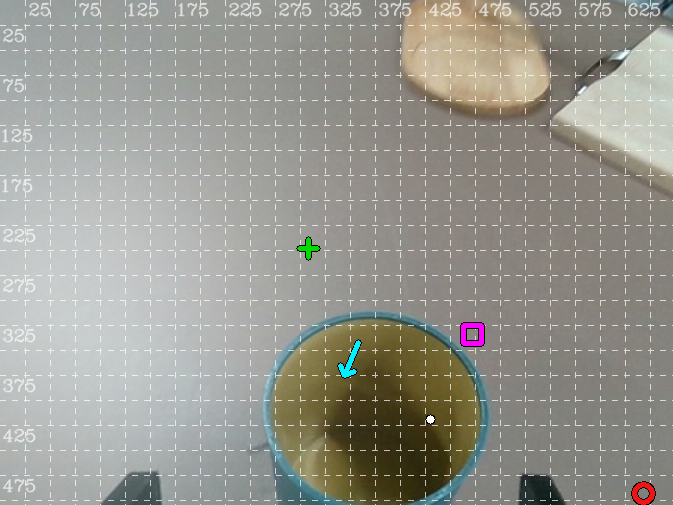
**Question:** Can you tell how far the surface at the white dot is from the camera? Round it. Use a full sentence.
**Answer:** Relative to the camera, the surface at the white dot sits at a depth of 0.27 m.

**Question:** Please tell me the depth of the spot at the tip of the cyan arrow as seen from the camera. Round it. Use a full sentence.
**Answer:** From where the picture was taken, the spot at the tip of the cyan arrow is about 0.27 m away.

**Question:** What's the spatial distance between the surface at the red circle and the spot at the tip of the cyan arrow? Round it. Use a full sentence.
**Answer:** The straight-line distance between the surface at the red circle and the spot at the tip of the cyan arrow is 0.17 m.

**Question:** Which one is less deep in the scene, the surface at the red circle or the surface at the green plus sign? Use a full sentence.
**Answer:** In this photo, of the surface at the red circle and the surface at the green plus sign, the one closer to the camera is the surface at the red circle.

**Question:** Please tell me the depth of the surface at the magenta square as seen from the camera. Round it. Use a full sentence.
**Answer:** The camera is separated from the surface at the magenta square by 0.36 m.

